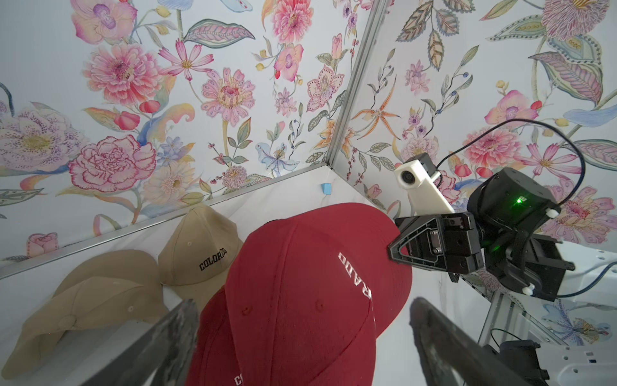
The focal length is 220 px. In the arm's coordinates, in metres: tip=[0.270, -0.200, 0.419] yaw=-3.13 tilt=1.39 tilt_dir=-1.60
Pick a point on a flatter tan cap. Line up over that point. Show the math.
Flatter tan cap: pixel (99, 294)
Going straight down, the gripper lands at: (283, 362)
Offset right in the image ~ -0.269 m
Offset up in the image ~ 0.130 m
Image right, in the arm's axes = (cos(yaw), sin(yaw)) = (cos(-3.13), sin(-3.13)) = (-1.000, -0.012)
Image up, in the arm's axes = (-sin(yaw), cos(yaw)) = (0.012, -1.000)
Move = offset right * image right + offset up * image up = -0.269 * (-1.000, -0.012) + 0.130 * (0.012, -1.000) = (0.271, -0.127) m
New position = tip + move = (0.270, -0.200) + (0.271, -0.127) = (0.541, -0.327) m
Distance to move = sqrt(0.271**2 + (-0.127)**2) = 0.299 m
Already lined up (within 0.02 m)? 0.299 >= 0.02, so no
